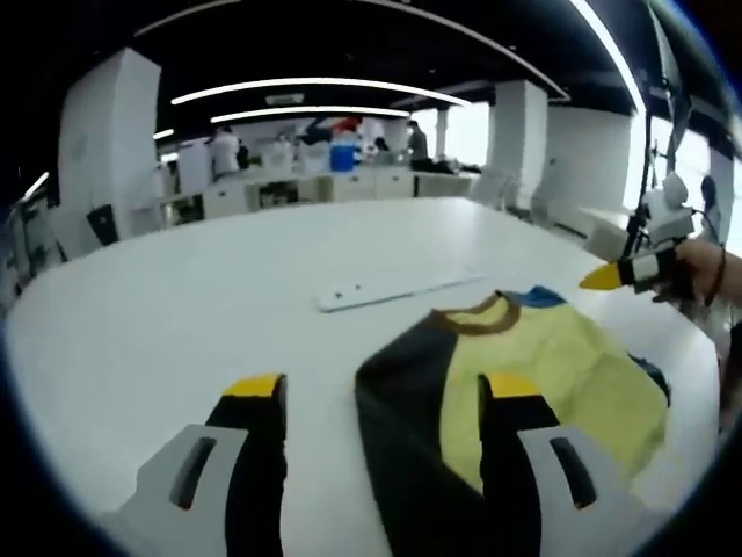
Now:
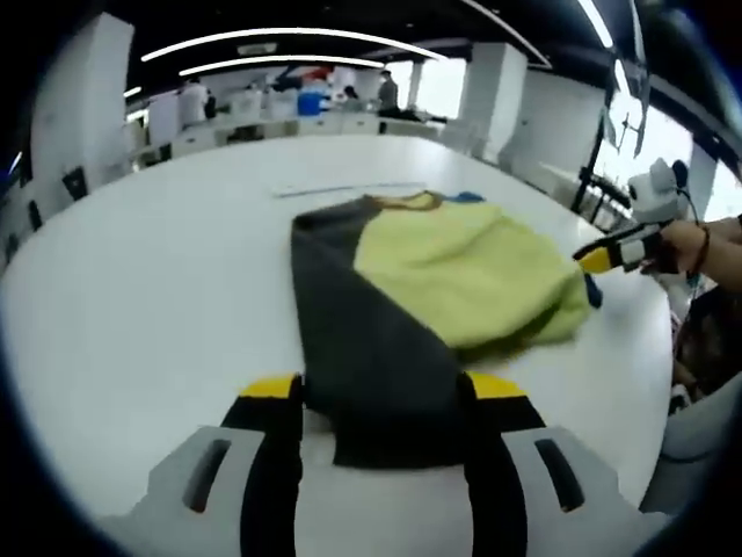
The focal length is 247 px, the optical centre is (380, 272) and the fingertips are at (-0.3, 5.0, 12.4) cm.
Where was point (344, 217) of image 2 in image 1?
[419, 359]
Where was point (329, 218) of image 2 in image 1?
[401, 363]
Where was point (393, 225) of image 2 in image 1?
[474, 365]
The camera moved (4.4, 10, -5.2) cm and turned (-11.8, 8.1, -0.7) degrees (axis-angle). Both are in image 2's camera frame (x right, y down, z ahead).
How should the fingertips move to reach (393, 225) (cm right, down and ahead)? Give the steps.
Match in image 1: (474, 365)
Lens distortion: too large to triangulate
Depth: about 28.8 cm
Right of the camera = (x - centre x) * depth / focal length = (393 - 380) * 28.8 / 247 = 1.5 cm
Down from the camera = (y - centre y) * depth / focal length = (225 - 272) * 28.8 / 247 = -5.5 cm
From the fingertips = (right, down, depth) - fingertips = (1.5, -5.5, 28.8) - (-0.3, 5.0, 12.4) = (1.8, -10.5, 16.4) cm
Between the fingers? no
